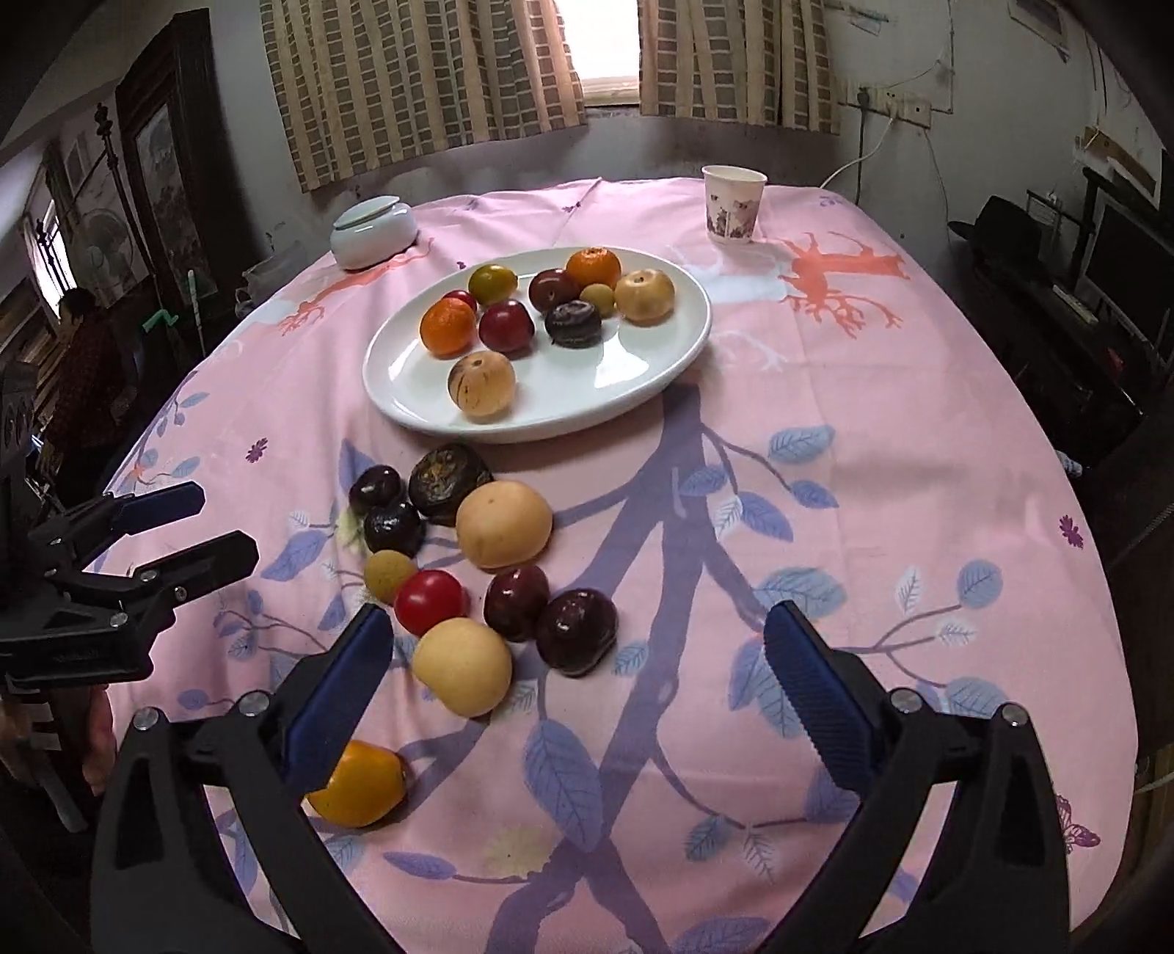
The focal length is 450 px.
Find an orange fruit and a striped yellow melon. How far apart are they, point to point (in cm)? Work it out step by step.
Orange fruit: at (360, 782), depth ≈ 12.2 cm
Striped yellow melon: at (483, 384), depth ≈ 25.4 cm
Difference in the image plane ≈ 16.7 cm
Depth difference = 25.4 - 12.2 = 13.2 cm
Total distance = √(difference in the image plane² + depth difference²) = √(16.7² + 13.2²) = 21.3 cm
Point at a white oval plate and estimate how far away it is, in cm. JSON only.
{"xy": [646, 360], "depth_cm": 29.8}
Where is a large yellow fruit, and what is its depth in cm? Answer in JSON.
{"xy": [505, 525], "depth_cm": 19.8}
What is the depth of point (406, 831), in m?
0.128
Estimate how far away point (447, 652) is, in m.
0.155
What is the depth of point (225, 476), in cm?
29.2
